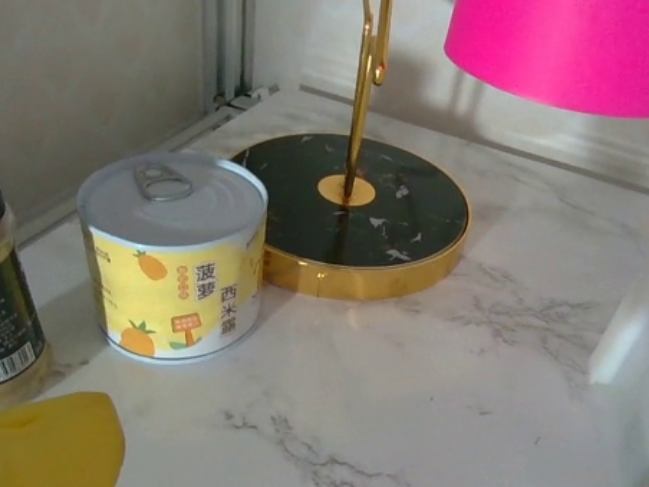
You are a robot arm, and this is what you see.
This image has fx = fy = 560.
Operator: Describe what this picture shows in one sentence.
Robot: A yellow-labelled can stands on a white marble-patterned surface beside a gold lamp with a dark round base and a bright pink shade, with part of a jar and a yellow object at the left edge.
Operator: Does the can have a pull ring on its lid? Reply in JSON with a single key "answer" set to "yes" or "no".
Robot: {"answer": "yes"}
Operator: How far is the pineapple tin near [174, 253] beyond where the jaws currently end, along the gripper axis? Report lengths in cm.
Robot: Approximately 11.3 cm.
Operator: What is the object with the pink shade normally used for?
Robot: Giving light
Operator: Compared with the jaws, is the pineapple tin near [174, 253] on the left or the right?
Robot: Pretty sure it's left.
